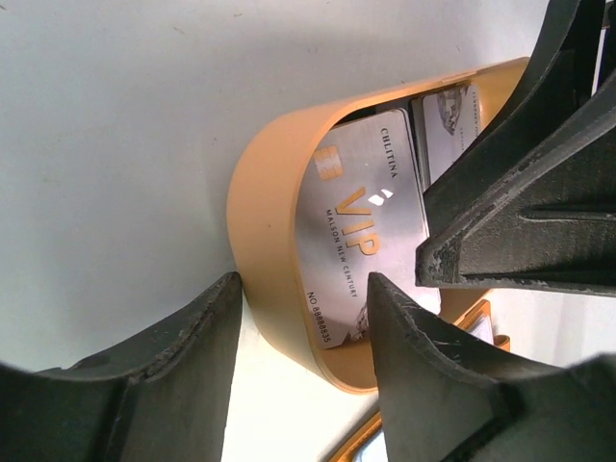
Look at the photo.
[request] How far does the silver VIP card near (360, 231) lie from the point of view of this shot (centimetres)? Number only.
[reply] 15.4
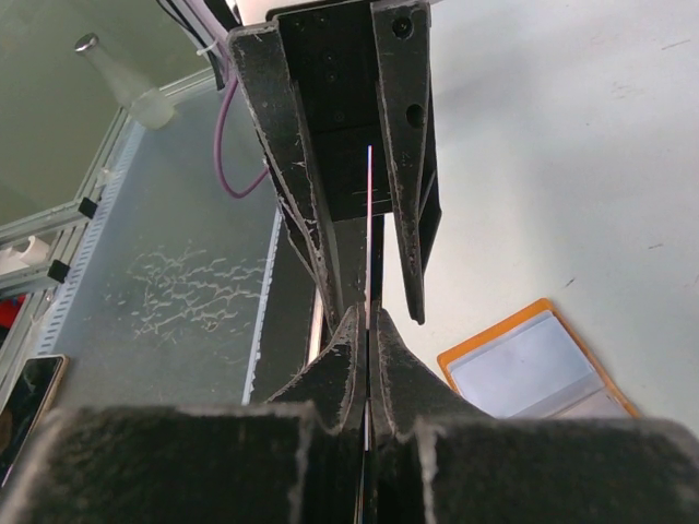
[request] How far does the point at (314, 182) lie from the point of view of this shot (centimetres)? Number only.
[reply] 19.1
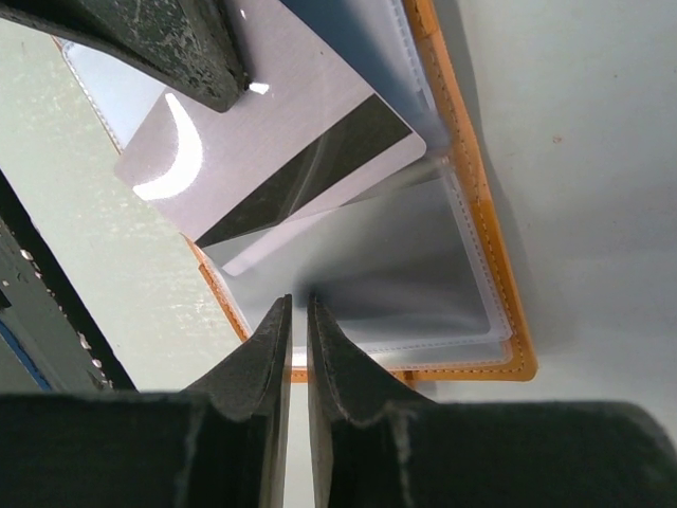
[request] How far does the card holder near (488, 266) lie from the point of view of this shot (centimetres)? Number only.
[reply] 12.4
